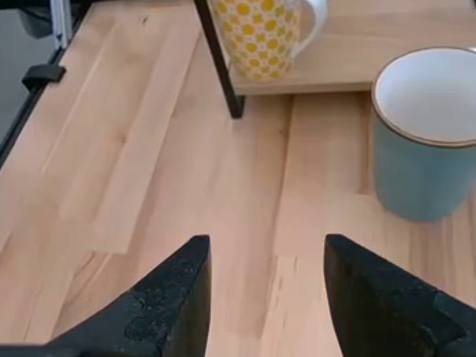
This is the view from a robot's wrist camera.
To keep the teal mug at pixel <447, 97> in view, which half of the photo should you cover, the left or right?
Answer: left
Which side of the teal mug at pixel <447, 97> would I tap, left or right as seen in the image, to move it closer to the yellow-dotted mug at pixel <268, 22>?
Answer: right
Going from the bottom of the image toward the top, which do you get to later: the yellow-dotted mug at pixel <268, 22> or the teal mug at pixel <447, 97>?
Answer: the yellow-dotted mug
